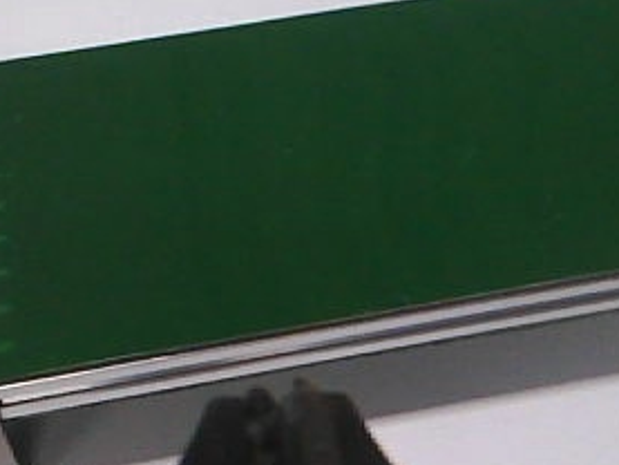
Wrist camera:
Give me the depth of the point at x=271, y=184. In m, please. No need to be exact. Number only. 0.40
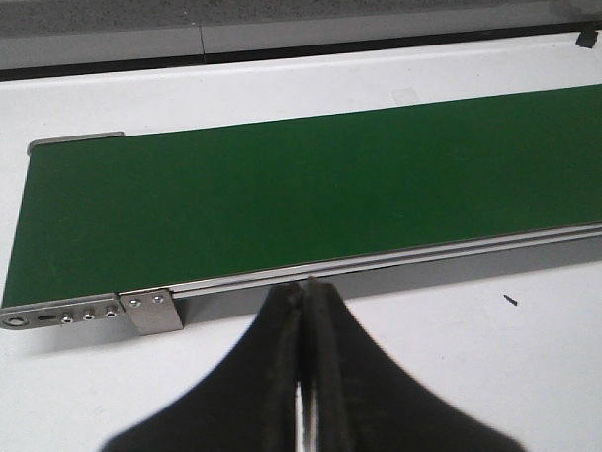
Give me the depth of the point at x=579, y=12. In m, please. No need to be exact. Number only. 0.62
